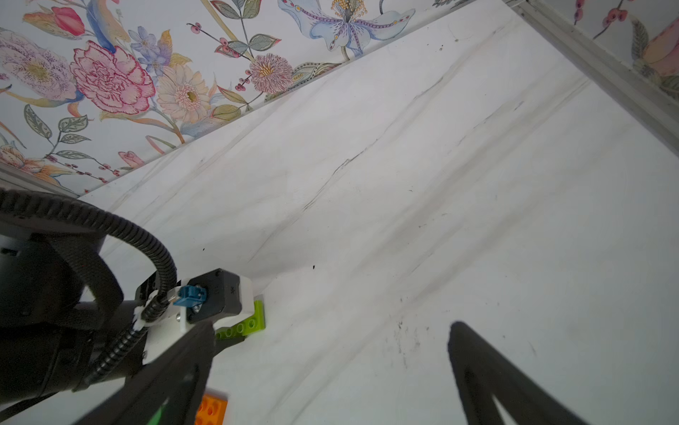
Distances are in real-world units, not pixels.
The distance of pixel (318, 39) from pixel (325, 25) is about 0.025 meters.
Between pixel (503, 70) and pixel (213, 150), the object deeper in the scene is pixel (213, 150).
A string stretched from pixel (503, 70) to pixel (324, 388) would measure 0.415 meters.
